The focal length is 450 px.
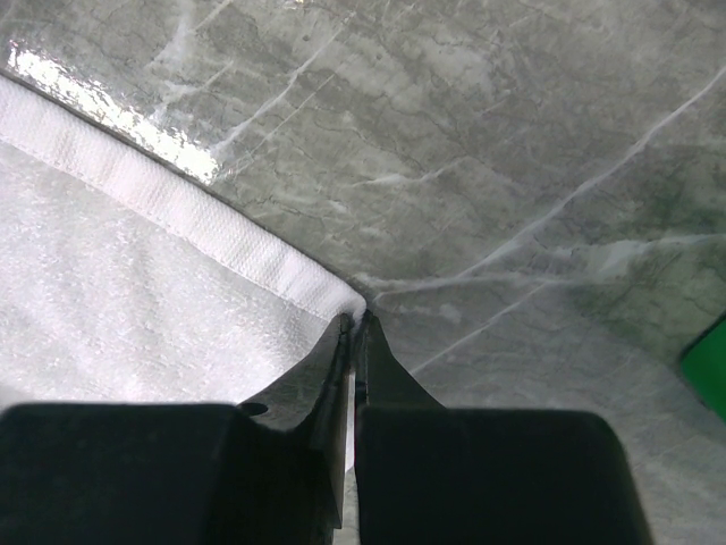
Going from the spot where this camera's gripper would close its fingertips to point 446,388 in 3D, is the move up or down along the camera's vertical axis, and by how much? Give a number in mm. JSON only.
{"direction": "down", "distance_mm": 25}

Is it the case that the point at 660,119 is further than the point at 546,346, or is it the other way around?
the point at 546,346

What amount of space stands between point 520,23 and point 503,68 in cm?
1.1

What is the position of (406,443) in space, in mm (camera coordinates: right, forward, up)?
(2, 32, -12)

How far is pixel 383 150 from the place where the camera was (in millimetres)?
126

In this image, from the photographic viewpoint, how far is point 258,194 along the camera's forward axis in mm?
131

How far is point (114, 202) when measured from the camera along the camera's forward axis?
0.131 metres

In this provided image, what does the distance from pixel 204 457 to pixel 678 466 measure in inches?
8.48

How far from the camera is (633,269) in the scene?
0.142m

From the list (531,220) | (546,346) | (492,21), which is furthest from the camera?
(546,346)

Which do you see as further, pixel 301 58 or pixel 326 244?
pixel 326 244

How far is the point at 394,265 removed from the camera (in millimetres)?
142

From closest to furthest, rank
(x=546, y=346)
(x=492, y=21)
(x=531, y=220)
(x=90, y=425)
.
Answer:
1. (x=90, y=425)
2. (x=492, y=21)
3. (x=531, y=220)
4. (x=546, y=346)

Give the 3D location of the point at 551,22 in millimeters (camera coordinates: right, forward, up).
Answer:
(46, 112, 63)

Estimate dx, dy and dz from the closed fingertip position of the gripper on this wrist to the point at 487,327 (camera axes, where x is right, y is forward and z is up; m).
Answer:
(0.045, 0.003, -0.001)

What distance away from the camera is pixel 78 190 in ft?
0.426

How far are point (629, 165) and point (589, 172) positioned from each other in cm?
1.1

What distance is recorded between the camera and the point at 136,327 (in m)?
0.152

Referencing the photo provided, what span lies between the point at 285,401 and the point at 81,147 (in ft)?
0.327

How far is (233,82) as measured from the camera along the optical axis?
0.118 m

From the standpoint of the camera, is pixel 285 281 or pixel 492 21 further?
pixel 285 281

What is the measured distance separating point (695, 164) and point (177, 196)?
0.152 metres

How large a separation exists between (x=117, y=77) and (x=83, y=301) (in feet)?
0.244

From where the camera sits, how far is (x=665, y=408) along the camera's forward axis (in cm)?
16.8

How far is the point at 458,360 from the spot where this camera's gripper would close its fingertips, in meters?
0.039

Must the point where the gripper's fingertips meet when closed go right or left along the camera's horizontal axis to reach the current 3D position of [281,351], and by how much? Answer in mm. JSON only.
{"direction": "left", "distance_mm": 26}

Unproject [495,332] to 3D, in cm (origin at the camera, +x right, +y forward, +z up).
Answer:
(4.2, 15.3, -2.1)
